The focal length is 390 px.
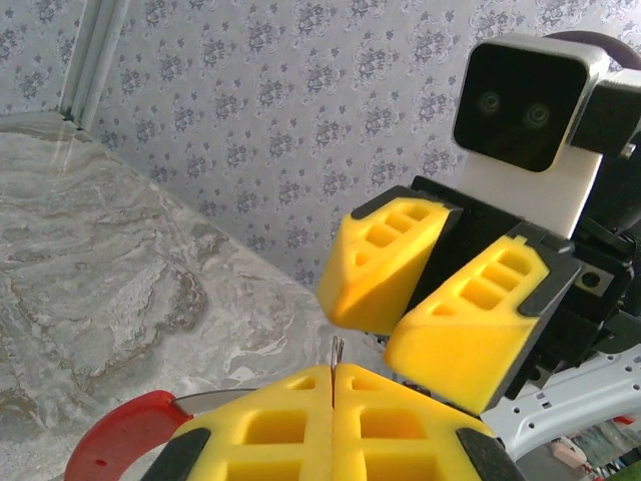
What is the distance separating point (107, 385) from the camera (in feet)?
1.26

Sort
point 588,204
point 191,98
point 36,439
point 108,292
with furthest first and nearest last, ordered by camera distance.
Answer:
point 191,98, point 108,292, point 36,439, point 588,204

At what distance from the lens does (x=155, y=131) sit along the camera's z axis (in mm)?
735

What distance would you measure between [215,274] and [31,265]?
0.23 metres

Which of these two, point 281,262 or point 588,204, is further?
point 281,262

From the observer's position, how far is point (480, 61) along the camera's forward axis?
14.6 cm

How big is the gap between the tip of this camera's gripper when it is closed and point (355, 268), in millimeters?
38

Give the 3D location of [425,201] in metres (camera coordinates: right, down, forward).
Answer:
(0.039, -0.015, 0.154)

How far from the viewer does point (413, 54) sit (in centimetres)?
59.2

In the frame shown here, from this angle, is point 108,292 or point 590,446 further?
point 590,446

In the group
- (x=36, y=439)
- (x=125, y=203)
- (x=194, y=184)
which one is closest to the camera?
(x=36, y=439)

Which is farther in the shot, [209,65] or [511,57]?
[209,65]

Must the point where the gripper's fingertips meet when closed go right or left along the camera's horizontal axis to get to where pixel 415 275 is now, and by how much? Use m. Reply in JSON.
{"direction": "right", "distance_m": 0.031}

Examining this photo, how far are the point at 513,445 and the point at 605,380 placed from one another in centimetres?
11.8

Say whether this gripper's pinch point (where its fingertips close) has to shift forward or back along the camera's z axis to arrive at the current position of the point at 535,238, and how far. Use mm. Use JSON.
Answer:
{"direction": "forward", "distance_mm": 45}

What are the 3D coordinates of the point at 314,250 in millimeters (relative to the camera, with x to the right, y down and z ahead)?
(-20, 17, 751)

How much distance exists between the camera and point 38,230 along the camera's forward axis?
0.47 m

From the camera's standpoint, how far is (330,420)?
2.59 inches

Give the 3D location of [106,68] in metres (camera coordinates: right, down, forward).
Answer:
(-0.396, -0.312, 0.704)

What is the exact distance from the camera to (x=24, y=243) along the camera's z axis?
0.45 m

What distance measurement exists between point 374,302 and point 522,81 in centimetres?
9.5

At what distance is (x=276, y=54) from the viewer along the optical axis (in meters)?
0.64

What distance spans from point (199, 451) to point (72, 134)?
0.75m

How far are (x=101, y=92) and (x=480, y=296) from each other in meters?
0.82

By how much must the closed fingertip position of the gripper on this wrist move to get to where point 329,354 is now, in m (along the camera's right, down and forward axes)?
(0.004, 0.137, 0.506)

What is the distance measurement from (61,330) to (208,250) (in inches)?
10.04

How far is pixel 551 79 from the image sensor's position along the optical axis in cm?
13.4
